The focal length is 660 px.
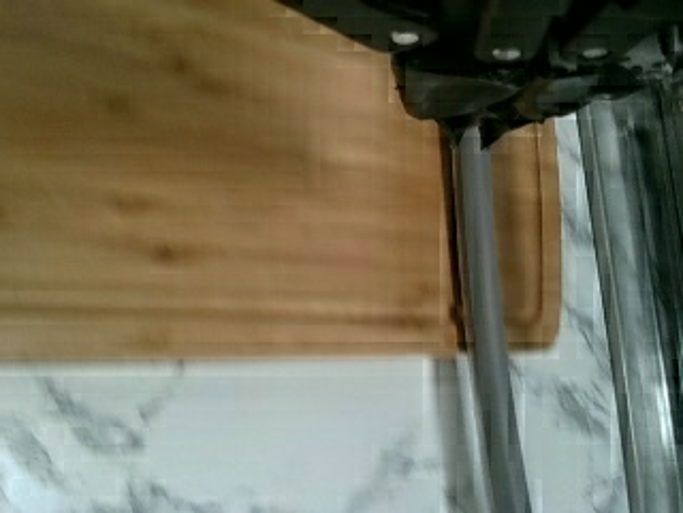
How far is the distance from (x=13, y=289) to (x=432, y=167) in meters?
0.182

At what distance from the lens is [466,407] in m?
0.313

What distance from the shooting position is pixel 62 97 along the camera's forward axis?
0.213 metres

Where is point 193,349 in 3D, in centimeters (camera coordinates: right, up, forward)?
(-5.0, -3.1, 22.2)

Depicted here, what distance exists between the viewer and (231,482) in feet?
0.781

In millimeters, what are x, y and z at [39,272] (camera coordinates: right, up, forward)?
(-90, -5, 200)

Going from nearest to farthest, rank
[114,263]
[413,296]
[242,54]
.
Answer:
[114,263]
[242,54]
[413,296]

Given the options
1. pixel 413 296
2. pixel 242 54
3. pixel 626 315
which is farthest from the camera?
pixel 626 315

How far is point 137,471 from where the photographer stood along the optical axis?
220mm

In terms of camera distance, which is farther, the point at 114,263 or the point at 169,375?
the point at 169,375

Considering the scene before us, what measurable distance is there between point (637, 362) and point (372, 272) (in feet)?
0.728

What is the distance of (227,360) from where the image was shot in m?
0.233

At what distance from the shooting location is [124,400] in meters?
0.222

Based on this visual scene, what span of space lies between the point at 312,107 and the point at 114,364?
0.126 metres

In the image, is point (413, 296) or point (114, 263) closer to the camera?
point (114, 263)

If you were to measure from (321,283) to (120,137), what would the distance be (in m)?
0.089

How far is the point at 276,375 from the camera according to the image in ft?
0.841

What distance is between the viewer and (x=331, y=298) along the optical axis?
10.12 inches

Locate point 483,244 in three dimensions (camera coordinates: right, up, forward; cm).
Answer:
(6.2, 0.5, 28.7)

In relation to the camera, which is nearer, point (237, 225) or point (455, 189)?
point (237, 225)

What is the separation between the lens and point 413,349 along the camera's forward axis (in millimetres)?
275

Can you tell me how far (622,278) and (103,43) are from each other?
328 millimetres
